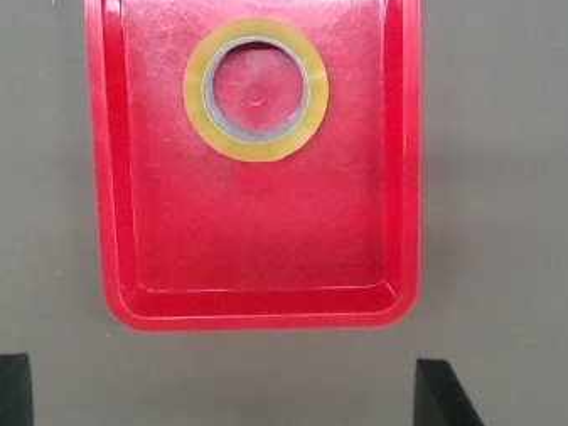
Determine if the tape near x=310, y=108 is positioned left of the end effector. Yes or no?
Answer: No.
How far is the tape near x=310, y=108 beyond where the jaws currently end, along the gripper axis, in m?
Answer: 0.347 m.
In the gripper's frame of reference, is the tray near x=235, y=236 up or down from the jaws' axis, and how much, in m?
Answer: 0.074 m down.
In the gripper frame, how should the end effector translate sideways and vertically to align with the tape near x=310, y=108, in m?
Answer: 0.044 m right, 0.042 m up.
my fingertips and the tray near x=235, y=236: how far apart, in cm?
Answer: 40.8 cm.
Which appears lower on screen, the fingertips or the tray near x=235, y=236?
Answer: The fingertips.
